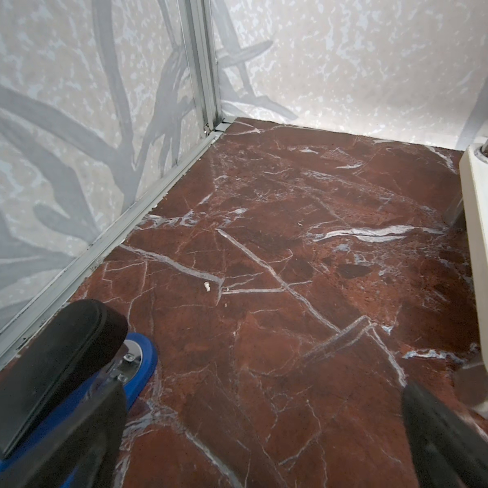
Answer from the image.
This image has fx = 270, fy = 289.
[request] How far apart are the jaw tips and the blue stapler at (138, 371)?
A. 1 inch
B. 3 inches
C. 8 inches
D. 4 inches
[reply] D
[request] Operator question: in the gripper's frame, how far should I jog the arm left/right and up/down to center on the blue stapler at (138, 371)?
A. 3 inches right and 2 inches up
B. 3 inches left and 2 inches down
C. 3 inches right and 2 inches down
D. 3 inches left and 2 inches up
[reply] B
